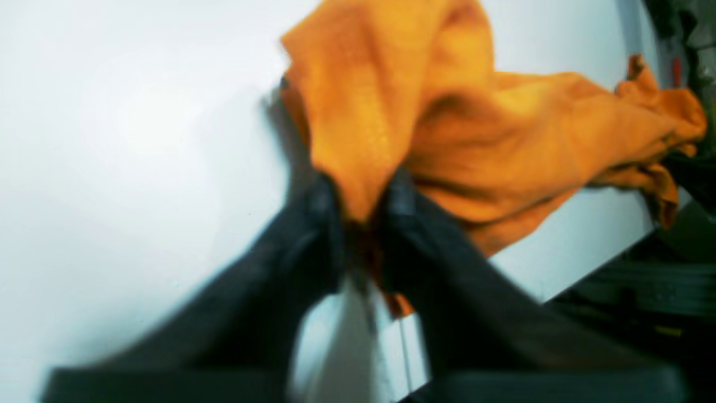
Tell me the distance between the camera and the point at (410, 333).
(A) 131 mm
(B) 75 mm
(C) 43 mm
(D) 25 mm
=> (A)
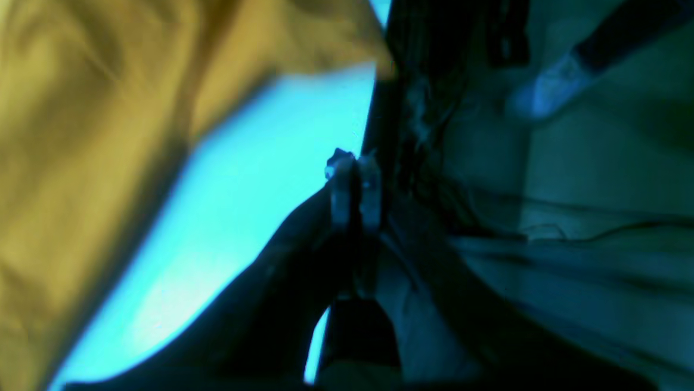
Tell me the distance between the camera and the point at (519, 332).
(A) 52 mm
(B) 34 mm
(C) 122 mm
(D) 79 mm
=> (A)
